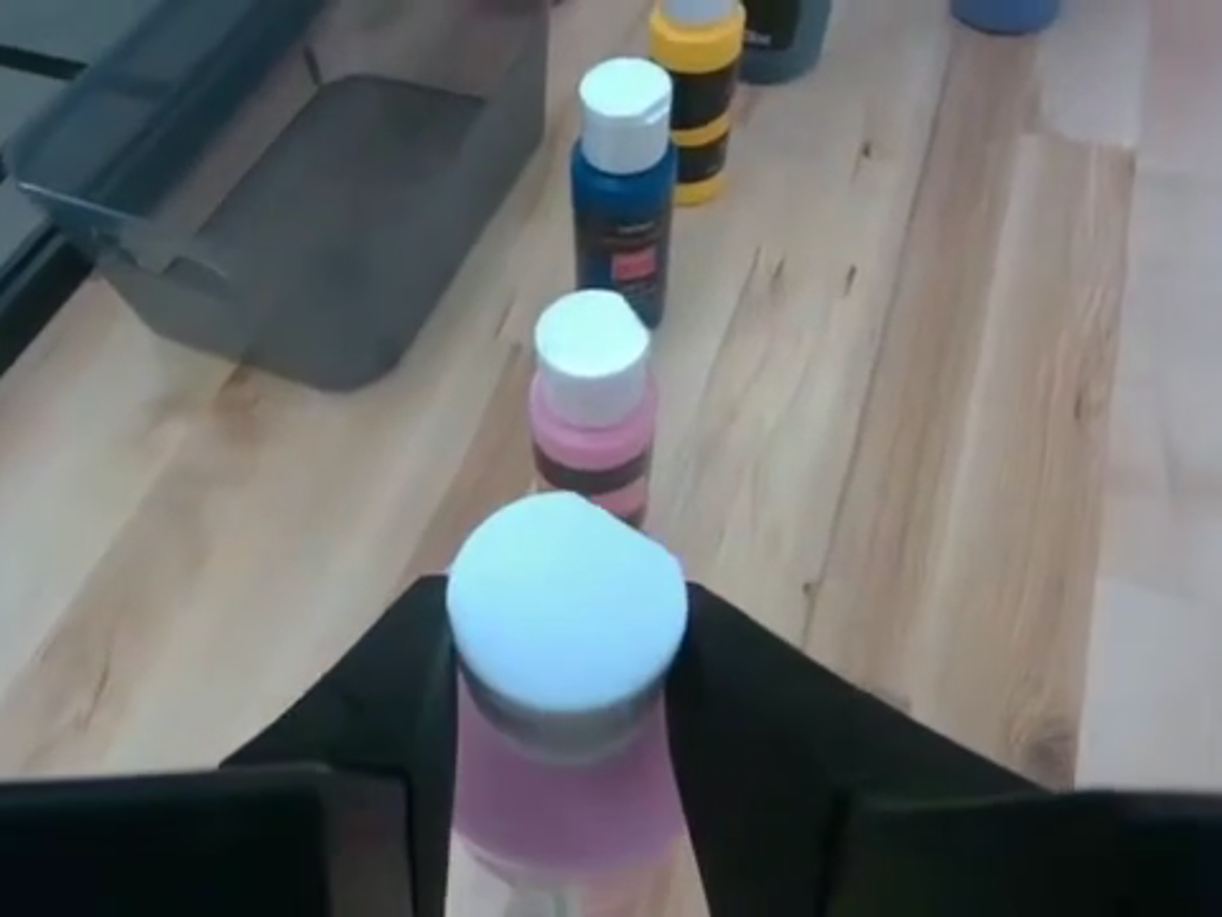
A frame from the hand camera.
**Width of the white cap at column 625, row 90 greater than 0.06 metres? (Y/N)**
N

